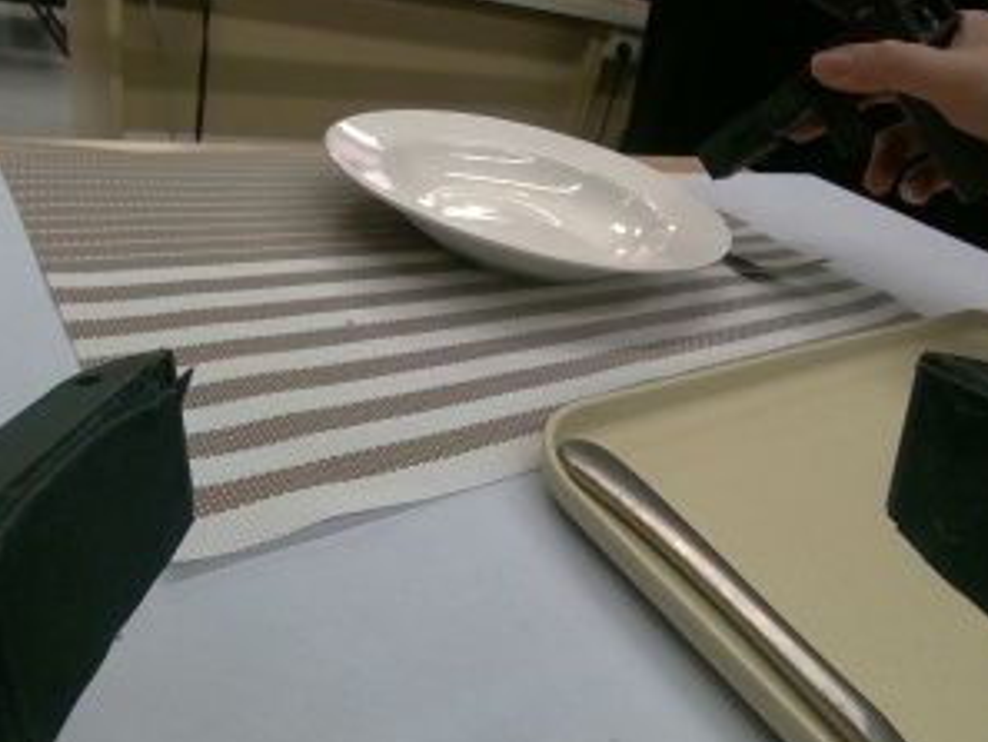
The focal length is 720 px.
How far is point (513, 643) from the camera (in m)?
0.17
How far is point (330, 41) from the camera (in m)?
1.50
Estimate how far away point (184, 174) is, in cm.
37.8
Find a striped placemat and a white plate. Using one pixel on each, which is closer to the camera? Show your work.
Striped placemat: pixel (387, 361), depth ≈ 26.4 cm
White plate: pixel (537, 204), depth ≈ 42.5 cm
Comparison: 26.4 < 42.5
Closer: striped placemat
